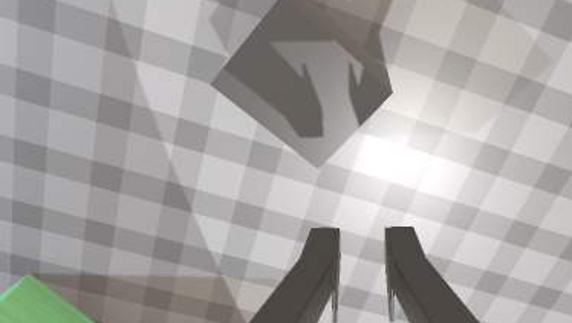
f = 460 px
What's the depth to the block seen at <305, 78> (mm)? 181 millimetres
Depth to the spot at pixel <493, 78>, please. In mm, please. 205 millimetres
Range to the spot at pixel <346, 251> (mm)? 260 millimetres
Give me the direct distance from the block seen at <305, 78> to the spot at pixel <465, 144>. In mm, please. 96 millimetres
